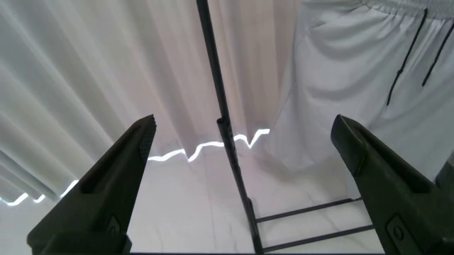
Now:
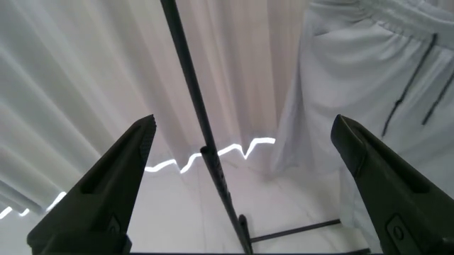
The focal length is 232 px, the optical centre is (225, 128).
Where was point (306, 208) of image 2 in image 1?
[309, 192]
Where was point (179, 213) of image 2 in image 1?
[188, 198]
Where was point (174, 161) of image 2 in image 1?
[182, 150]
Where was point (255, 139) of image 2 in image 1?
[259, 130]
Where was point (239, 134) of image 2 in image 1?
[244, 124]
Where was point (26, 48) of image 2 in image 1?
[51, 38]
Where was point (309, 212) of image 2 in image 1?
[311, 195]
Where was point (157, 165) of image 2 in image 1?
[166, 154]
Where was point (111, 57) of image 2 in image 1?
[128, 47]
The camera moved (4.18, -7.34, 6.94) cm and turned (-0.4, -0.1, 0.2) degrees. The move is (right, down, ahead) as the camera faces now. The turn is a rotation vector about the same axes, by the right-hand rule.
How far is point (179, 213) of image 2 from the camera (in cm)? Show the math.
Same point in image 1: (188, 198)
Lens distortion: small
With the camera's turn undone = (188, 198) rotated by (0.4, 0.1, -0.2) degrees = (189, 196)
Shift in y = 196 − 213 = -17 px
Pixels from centre = 196 − 128 = 68 px
Depth = (focal length × move down − pixels from centre × move ahead) ÷ shift = (232 × (-7.34) − 68 × 6.94) ÷ (-17) = (-1702.88 − 471.92) ÷ (-17) = -2174.8 ÷ (-17) = 127.9 cm
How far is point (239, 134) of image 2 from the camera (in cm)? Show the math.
Same point in image 1: (244, 124)
Lens distortion: small
With the camera's turn undone = (244, 124) rotated by (0.4, 0.1, -0.2) degrees = (244, 122)
Shift in y = 122 − 134 = -12 px
Pixels from centre = 122 − 128 = -6 px
Depth = (focal length × move down − pixels from centre × move ahead) ÷ shift = (232 × (-7.34) − (-6) × 6.94) ÷ (-12) = (-1702.88 − (-41.64)) ÷ (-12) = -1661.24 ÷ (-12) = 138.4 cm
